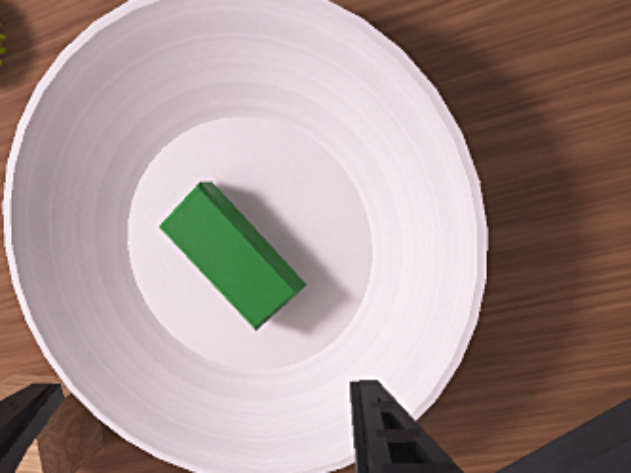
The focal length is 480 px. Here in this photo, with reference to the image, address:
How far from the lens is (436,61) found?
0.168 m

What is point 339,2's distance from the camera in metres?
0.172

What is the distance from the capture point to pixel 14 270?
185mm

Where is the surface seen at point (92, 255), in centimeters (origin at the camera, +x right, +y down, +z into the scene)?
(-8.9, 0.8, 19.3)

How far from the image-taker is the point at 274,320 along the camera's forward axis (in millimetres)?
188

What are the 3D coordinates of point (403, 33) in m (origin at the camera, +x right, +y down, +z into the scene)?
(0.030, -0.068, 0.169)

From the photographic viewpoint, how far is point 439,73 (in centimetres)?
16.9

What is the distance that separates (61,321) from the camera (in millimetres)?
189

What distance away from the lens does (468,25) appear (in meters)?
0.165

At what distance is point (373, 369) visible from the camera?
0.174 metres
